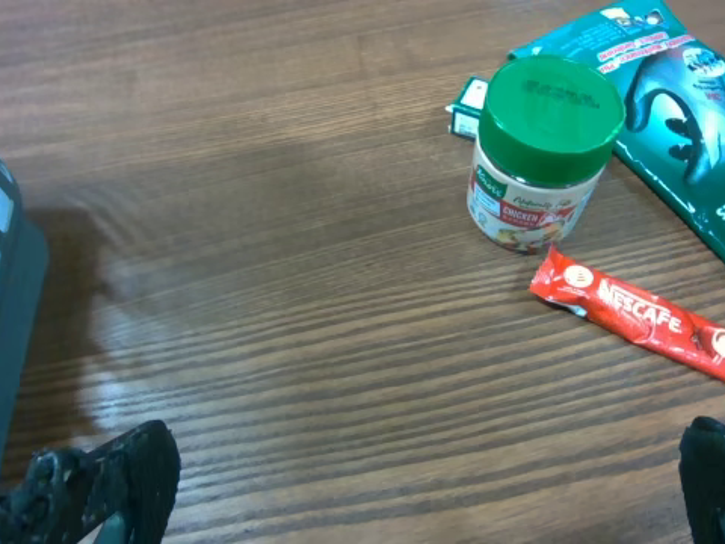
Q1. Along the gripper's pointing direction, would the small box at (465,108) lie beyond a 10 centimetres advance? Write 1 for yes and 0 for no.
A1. 1

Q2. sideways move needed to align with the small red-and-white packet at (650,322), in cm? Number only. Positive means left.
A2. -11.2

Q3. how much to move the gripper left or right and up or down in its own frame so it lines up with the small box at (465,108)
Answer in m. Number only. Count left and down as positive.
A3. -0.021, -0.030

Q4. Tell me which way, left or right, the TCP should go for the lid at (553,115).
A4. right

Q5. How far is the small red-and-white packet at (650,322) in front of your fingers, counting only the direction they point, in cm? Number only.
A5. 14.4

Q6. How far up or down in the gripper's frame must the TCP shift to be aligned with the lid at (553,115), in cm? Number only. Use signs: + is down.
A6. -3.9

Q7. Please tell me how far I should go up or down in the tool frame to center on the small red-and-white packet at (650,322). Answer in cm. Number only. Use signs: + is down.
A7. 6.1

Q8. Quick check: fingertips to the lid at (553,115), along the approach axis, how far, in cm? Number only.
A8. 16.1

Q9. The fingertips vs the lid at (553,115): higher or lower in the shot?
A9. lower

